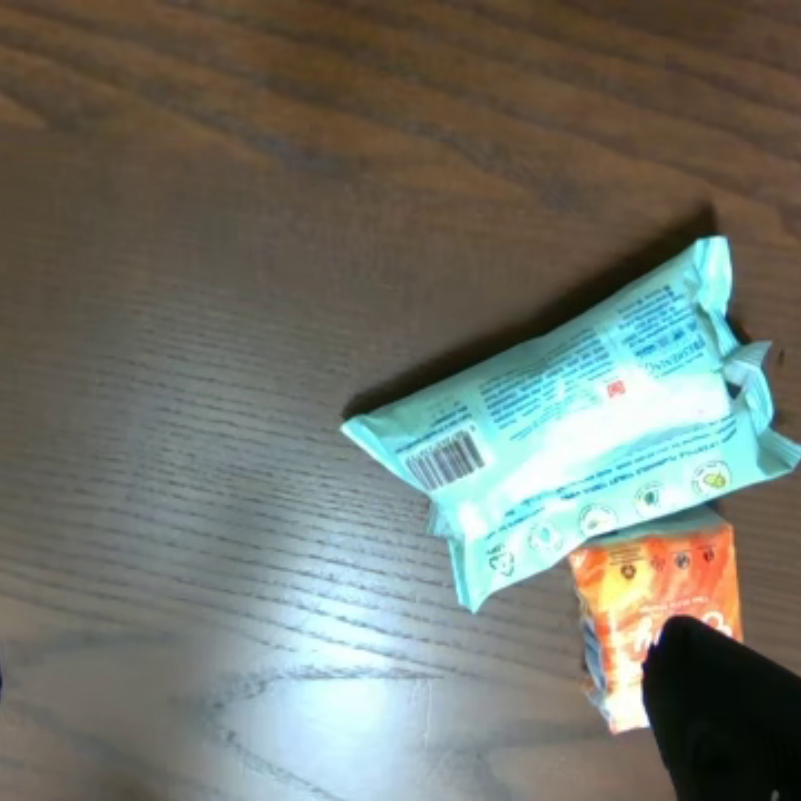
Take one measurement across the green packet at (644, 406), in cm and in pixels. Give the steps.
Physical size ~ 12.1 cm
Edges: (432, 515), (767, 344)
Size in the image = sqrt((767 - 432)**2 + (515 - 344)**2) = 376 px
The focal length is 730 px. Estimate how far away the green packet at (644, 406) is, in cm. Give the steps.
Depth = focal length * physical size / size in the image = 730 * 12.1 / 376 = 23.5 cm
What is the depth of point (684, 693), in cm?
8.6
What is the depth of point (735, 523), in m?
0.262
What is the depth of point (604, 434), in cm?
22.9
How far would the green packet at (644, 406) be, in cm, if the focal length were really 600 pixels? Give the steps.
Depth = focal length * physical size / size in the image = 600 * 12.1 / 376 = 19.3 cm
